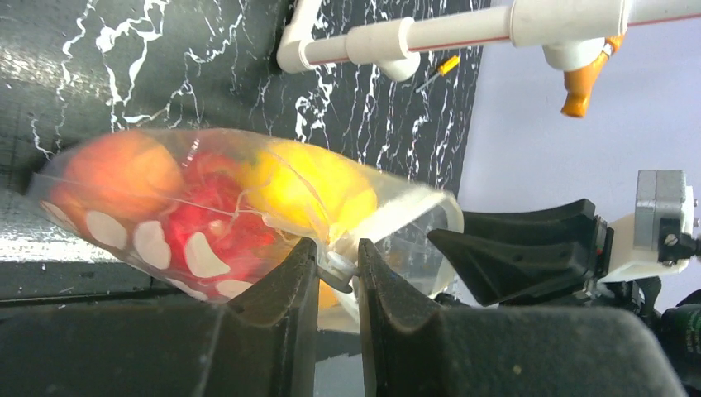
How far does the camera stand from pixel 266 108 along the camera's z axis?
41.4cm

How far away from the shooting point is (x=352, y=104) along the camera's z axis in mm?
529

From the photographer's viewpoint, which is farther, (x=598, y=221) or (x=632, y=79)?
(x=632, y=79)

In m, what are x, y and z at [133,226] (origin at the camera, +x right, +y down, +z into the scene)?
(-0.111, 0.013, 0.187)

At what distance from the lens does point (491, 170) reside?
87.3 cm

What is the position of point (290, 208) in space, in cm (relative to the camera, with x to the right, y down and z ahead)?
(-2.4, 0.3, 15.8)

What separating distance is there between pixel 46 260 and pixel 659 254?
0.432 metres

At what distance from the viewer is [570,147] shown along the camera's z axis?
0.768 m

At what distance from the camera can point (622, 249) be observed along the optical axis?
0.237m

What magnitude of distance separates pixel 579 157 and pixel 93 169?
0.854 metres

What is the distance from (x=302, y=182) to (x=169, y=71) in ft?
0.801

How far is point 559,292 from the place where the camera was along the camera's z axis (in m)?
0.254

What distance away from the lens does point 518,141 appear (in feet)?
2.756

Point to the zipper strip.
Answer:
(397, 214)

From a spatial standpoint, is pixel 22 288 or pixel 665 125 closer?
pixel 22 288

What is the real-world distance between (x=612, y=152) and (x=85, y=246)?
88.3 centimetres

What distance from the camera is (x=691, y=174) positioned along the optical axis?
64.1cm

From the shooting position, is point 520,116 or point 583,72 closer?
point 583,72
